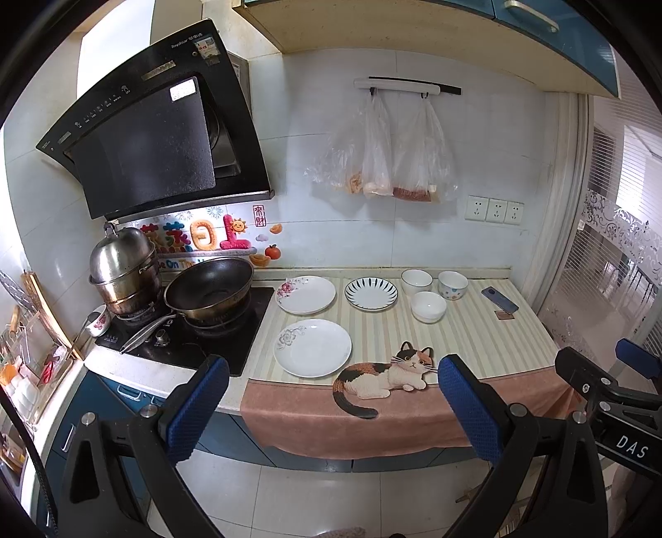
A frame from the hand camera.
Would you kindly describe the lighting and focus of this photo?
The scene is brightly lit and mostly in clear focus, with wide-angle distortion towards the edges.

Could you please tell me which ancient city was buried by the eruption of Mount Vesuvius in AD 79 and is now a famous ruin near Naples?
Pompeii

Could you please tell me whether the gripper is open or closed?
It is open.

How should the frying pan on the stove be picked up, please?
Please grasp it firmly by its long handle and keep it level, in case it is hot.

Which of the round white grey-flowered plate seen at <313, 348> and the striped-rim plate seen at <371, 293> is the camera farther from?
The striped-rim plate.

In terms of distance from the camera, does the spot at pixel <242, 440> exceed the spot at pixel <324, 440>?
Yes.

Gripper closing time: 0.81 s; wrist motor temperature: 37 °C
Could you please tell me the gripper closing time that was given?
0.81 s

